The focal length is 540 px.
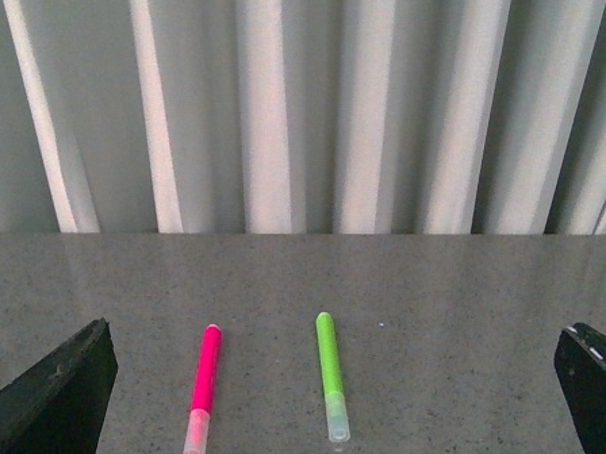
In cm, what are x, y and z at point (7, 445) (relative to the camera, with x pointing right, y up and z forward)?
(-3.8, -2.8, 6.7)

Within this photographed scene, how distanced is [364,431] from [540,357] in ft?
0.60

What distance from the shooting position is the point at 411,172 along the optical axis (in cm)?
67.3

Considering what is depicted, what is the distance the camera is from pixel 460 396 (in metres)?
0.44

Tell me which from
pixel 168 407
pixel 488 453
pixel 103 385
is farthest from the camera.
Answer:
pixel 168 407

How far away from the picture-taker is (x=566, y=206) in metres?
0.67

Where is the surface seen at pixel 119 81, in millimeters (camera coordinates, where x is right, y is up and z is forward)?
(-209, 166, 603)

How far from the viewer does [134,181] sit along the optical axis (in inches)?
26.50

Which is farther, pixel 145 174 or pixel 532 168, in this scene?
pixel 145 174

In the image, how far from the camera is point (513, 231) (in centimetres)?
68.0

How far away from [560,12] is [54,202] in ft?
1.96

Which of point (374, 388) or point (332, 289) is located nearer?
point (374, 388)

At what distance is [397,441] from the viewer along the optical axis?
1.328 ft

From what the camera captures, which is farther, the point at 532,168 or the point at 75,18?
the point at 532,168

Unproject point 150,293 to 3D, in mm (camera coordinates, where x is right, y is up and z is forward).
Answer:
(-159, -70, 558)

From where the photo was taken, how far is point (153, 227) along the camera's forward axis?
709mm

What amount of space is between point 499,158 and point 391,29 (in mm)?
212

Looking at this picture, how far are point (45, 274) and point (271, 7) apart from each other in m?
0.37

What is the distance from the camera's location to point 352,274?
0.60 m

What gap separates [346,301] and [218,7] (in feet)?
1.12

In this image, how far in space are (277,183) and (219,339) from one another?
0.22 metres

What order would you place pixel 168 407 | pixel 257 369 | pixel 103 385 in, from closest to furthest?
pixel 103 385, pixel 168 407, pixel 257 369

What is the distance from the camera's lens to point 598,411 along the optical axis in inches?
3.49
